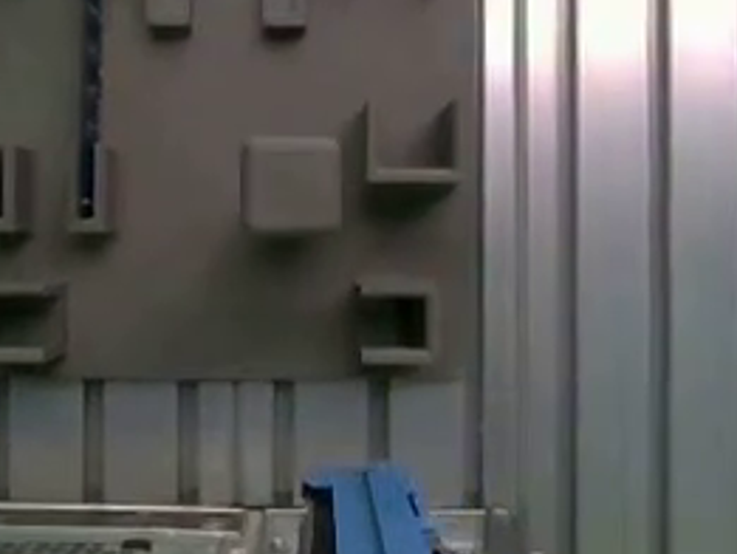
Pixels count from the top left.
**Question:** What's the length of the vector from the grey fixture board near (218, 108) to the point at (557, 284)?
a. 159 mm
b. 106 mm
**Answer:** a

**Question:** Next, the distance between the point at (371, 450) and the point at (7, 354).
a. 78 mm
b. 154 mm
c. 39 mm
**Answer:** b

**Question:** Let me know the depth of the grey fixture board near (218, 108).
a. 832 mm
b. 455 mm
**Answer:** b

